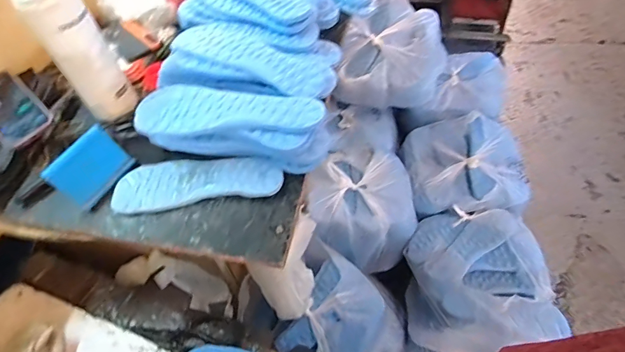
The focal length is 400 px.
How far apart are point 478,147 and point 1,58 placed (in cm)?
105.0

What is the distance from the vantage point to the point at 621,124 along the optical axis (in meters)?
1.582

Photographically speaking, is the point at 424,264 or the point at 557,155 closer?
the point at 424,264

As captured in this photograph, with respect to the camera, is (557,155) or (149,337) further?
(557,155)

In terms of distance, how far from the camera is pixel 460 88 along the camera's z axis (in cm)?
117.8

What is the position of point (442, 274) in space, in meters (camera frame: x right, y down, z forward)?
(0.290, 0.220, 0.886)

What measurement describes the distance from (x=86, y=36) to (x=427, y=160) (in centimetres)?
83.5

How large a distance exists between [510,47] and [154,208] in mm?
1828

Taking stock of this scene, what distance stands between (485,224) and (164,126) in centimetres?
76.6

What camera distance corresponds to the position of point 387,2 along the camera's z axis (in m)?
1.061

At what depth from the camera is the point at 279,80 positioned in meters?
0.580

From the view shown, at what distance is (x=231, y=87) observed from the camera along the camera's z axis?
60.2 centimetres

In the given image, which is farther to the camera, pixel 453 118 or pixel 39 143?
pixel 453 118

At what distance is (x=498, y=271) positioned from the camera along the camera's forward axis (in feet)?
2.942

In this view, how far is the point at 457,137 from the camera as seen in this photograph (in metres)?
1.074

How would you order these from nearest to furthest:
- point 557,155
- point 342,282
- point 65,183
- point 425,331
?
point 65,183 < point 342,282 < point 425,331 < point 557,155

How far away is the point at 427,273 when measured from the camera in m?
0.916

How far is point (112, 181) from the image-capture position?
1.874 ft

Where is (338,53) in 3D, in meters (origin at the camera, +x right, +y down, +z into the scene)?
(0.045, -0.207, 0.672)

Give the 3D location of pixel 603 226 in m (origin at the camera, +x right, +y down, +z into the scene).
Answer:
(0.961, 0.167, 1.308)

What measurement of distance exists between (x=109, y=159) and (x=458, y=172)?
80.2 centimetres

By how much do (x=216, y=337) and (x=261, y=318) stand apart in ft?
0.802

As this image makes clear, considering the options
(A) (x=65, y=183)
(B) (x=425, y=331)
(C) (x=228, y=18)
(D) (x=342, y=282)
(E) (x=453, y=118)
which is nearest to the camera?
(A) (x=65, y=183)
